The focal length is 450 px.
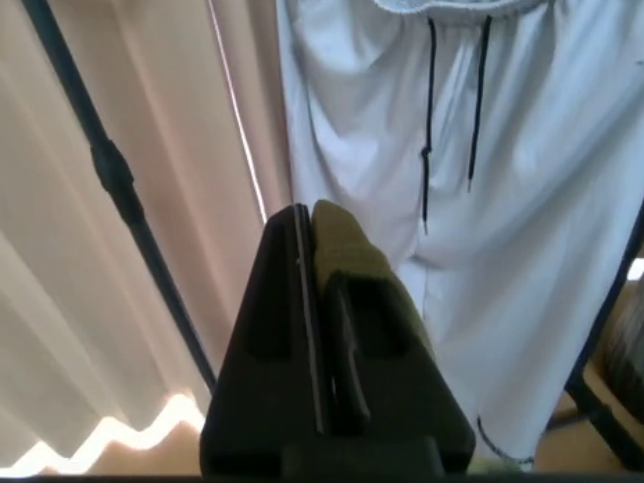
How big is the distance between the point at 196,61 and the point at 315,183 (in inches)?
7.99

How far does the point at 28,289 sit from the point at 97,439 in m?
0.520

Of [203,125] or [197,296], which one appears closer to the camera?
[203,125]

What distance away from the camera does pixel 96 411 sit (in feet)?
2.998

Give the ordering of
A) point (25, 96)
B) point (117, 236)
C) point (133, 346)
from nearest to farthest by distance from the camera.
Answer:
point (25, 96) → point (117, 236) → point (133, 346)

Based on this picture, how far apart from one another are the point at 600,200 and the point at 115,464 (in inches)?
42.29

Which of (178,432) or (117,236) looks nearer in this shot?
(117,236)

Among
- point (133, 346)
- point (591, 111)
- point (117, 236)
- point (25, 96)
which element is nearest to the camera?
point (591, 111)

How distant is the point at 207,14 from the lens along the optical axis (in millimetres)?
475

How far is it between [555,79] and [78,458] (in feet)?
3.797

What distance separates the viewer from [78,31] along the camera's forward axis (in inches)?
18.48

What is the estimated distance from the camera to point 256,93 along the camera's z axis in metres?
0.531

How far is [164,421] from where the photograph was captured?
3.312 feet

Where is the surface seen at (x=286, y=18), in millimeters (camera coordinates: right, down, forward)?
(-36, -221, 442)

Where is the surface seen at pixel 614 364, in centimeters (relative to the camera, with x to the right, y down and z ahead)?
(60.8, 25.8, 100.3)

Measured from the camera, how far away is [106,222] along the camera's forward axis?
2.039ft

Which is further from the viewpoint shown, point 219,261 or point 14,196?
point 219,261

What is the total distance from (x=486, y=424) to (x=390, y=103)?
46.9 centimetres

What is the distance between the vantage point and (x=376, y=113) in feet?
1.540

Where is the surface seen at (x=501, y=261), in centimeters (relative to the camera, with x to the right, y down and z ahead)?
(17.1, 1.9, 45.3)

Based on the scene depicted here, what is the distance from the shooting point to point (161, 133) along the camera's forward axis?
1.882 ft

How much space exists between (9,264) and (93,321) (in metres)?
0.180

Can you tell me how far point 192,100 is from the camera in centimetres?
54.0
